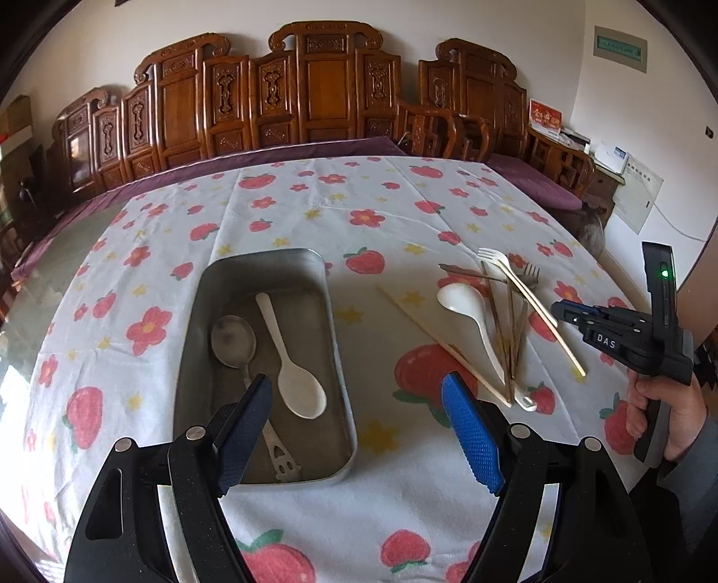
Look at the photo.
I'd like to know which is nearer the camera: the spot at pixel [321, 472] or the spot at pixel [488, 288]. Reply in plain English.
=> Comparing the spot at pixel [321, 472] and the spot at pixel [488, 288], the smaller distance from the camera belongs to the spot at pixel [321, 472].
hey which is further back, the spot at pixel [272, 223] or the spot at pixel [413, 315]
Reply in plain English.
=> Depth comparison of the spot at pixel [272, 223] and the spot at pixel [413, 315]: the farther is the spot at pixel [272, 223].
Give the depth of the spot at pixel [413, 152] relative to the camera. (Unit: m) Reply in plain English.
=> As far as I can tell, the spot at pixel [413, 152] is 0.990 m from the camera.
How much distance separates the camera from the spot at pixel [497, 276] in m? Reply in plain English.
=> The camera depth at the spot at pixel [497, 276] is 0.337 m.
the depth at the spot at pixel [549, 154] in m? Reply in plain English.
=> In this image, the depth of the spot at pixel [549, 154] is roughly 1.037 m.
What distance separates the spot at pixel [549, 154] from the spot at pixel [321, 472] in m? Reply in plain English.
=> Measured point to point, the spot at pixel [549, 154] and the spot at pixel [321, 472] are 1.640 m apart.
